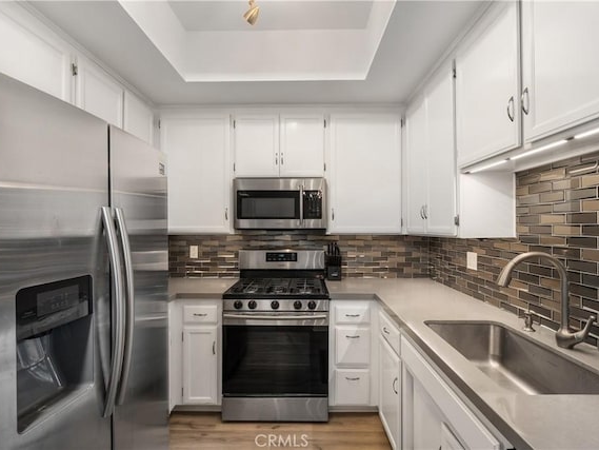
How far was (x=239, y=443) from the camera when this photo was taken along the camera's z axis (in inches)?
83.5

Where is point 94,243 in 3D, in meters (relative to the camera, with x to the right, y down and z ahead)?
(-0.65, 0.06, 1.06)

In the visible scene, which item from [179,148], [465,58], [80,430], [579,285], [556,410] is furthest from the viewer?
[179,148]

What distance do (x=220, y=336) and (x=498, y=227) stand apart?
1883mm

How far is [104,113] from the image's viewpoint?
77.7 inches

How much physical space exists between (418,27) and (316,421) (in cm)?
246

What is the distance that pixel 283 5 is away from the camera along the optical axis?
82.2 inches

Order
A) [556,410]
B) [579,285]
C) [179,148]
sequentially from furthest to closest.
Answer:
[179,148], [579,285], [556,410]

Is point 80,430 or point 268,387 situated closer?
point 80,430

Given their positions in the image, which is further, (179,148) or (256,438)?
(179,148)

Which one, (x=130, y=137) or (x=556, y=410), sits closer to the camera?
(x=556, y=410)

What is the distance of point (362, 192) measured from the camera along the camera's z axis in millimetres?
2677

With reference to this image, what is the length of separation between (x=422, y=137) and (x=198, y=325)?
2.02 m

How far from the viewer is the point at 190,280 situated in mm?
2815

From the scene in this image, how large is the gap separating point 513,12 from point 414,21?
18.3 inches

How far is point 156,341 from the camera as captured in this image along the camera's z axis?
1481 millimetres

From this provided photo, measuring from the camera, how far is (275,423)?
2.31 metres

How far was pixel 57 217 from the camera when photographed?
93cm

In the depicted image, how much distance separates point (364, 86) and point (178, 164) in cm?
156

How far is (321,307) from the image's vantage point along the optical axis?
2.31m

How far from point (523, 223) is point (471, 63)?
0.82 metres

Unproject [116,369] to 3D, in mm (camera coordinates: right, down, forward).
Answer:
(-605, 477, 1111)

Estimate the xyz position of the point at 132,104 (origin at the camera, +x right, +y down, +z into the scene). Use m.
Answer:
(-1.15, -0.83, 2.31)
